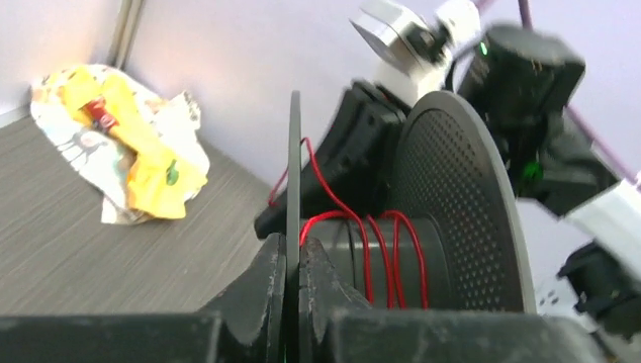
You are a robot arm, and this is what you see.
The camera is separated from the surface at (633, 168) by 0.73 m.
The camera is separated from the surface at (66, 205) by 0.63 m.
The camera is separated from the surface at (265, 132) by 0.90 m.
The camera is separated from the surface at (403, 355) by 0.03 m.
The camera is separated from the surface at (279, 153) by 0.91 m.
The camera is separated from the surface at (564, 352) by 0.03 m.
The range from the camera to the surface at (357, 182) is 0.30 m.
